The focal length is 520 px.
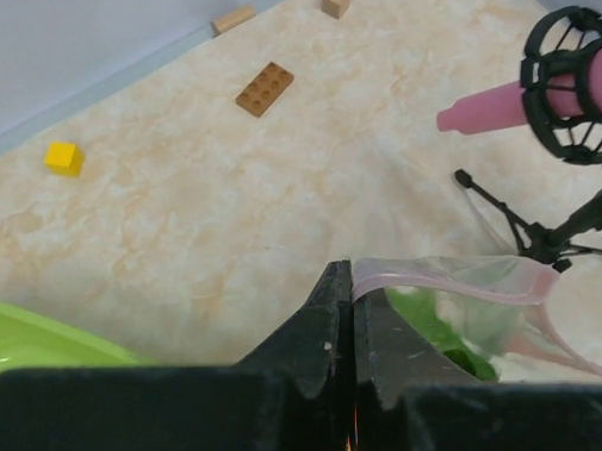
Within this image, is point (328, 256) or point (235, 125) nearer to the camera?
point (328, 256)

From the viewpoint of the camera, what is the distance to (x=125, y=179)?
1.784 ft

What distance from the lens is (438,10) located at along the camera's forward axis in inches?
24.50

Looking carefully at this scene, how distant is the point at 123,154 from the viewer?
1.817ft

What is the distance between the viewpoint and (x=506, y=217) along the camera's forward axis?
52.9cm

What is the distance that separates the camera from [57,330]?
41.3 centimetres

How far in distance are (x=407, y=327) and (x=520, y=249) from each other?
45.2cm

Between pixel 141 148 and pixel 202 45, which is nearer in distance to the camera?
pixel 141 148

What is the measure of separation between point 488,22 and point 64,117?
0.506 metres

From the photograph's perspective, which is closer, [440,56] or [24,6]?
[24,6]

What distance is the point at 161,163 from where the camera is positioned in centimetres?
54.9

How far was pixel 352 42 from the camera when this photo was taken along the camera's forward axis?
1.981ft

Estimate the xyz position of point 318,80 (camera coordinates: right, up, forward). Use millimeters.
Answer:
(21, 166, 585)

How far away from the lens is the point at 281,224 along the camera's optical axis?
0.527m

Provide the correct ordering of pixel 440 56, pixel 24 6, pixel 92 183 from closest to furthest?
pixel 24 6 → pixel 92 183 → pixel 440 56

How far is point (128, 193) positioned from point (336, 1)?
32.3 cm

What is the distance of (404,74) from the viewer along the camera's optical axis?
1.933ft

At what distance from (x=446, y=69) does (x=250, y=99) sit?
23.2 cm

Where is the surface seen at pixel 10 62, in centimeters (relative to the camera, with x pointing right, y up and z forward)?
(-27.0, 15.3, 50.2)

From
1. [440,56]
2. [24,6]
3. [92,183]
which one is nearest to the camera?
[24,6]

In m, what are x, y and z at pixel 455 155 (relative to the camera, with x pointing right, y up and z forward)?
(0.172, 0.078, 0.553)

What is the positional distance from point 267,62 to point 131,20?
147mm

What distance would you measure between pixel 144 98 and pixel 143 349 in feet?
0.883
